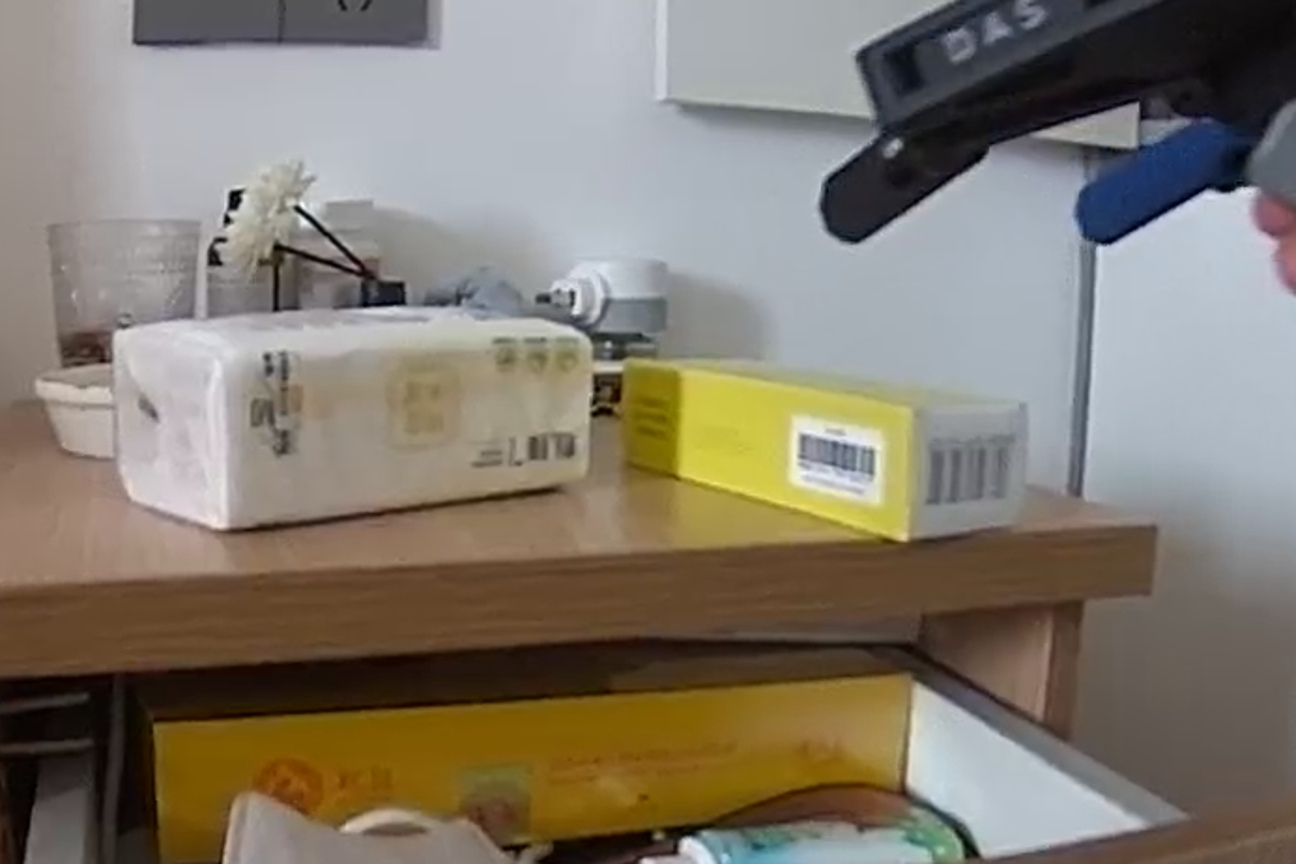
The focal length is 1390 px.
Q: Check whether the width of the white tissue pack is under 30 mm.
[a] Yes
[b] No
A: b
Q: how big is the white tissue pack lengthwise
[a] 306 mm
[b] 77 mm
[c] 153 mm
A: c
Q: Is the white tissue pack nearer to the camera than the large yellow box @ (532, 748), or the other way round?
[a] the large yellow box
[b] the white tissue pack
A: b
